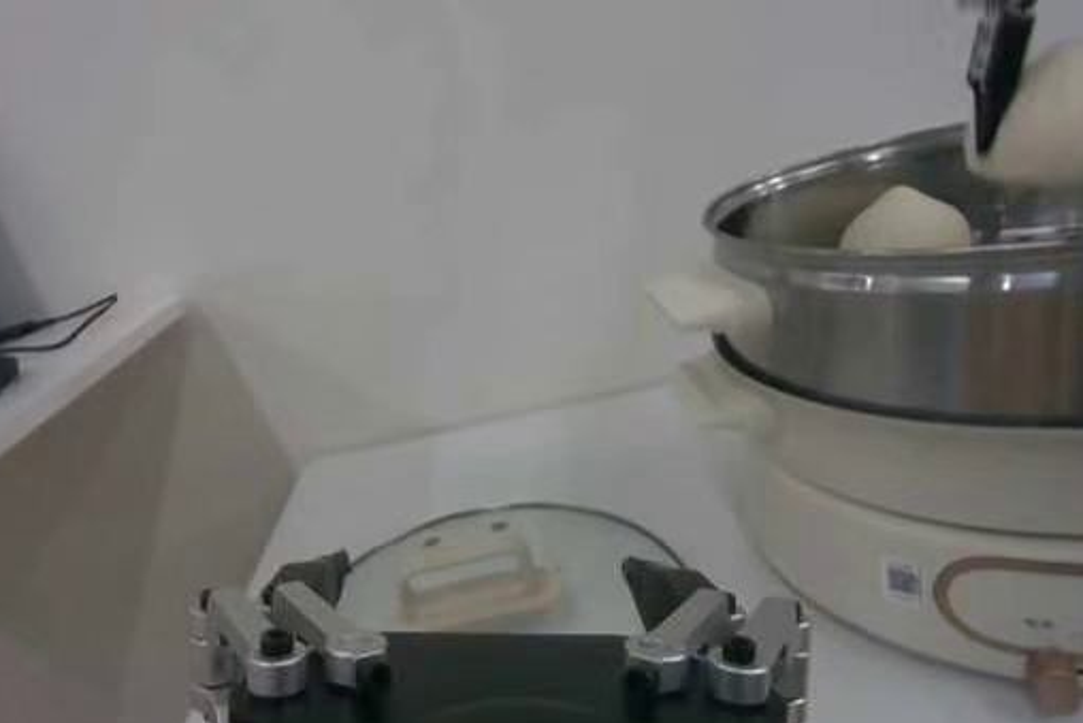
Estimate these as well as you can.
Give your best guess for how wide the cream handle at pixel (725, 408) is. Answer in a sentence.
Width-wise, the cream handle at pixel (725, 408) comes in at 0.032 m.

